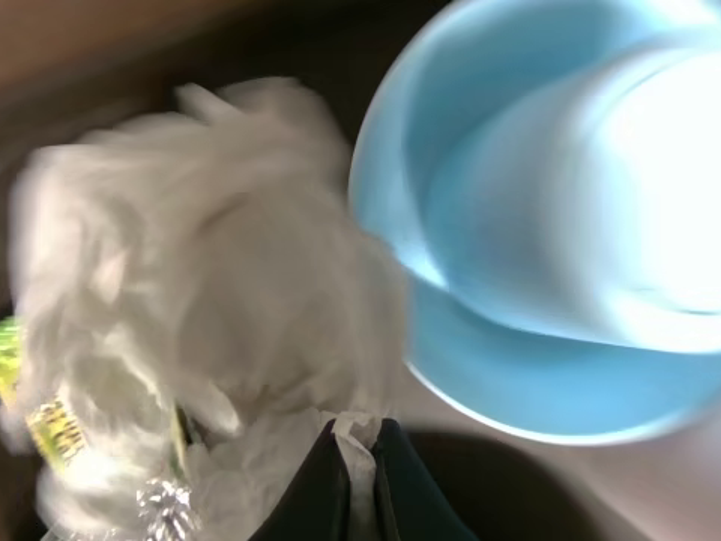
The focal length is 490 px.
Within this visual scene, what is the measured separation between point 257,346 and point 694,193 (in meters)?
0.112

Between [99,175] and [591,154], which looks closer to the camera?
[591,154]

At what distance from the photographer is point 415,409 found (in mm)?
179

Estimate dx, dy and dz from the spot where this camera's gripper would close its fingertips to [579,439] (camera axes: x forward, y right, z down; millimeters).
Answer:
(34, 60, 11)

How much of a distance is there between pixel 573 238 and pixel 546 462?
0.122 m

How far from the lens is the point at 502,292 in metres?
0.124

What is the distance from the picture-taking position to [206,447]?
0.474ft

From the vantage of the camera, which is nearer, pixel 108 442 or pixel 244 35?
pixel 108 442

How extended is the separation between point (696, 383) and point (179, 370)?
14.5 centimetres

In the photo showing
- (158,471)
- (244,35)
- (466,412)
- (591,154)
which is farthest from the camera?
(244,35)

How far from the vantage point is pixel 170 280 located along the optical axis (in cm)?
14.8

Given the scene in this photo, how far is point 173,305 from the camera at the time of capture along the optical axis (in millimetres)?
147

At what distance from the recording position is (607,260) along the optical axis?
3.56 inches

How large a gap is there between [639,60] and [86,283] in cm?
15.3

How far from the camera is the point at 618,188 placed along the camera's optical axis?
88mm

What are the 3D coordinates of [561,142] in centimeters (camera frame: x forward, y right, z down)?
(8.9, 3.7, -2.4)

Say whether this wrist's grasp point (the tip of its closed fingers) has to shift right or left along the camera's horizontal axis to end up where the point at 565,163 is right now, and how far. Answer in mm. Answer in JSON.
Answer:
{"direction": "right", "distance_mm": 39}

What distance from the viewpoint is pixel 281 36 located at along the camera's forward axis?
17.5 centimetres

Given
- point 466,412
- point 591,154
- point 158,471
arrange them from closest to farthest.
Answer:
1. point 591,154
2. point 466,412
3. point 158,471

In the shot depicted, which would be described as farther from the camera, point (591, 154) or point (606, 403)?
point (606, 403)

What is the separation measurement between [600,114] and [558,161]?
1.1 cm

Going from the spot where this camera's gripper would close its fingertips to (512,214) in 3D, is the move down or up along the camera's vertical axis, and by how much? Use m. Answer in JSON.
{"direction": "up", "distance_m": 0.046}

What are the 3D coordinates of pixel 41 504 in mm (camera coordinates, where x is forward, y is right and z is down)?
(181, -121, 88)

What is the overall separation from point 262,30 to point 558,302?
141mm

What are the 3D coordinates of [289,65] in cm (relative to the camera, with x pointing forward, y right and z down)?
(17.5, -2.6, -7.4)

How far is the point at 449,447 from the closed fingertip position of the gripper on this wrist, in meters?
0.097

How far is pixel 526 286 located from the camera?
0.109m
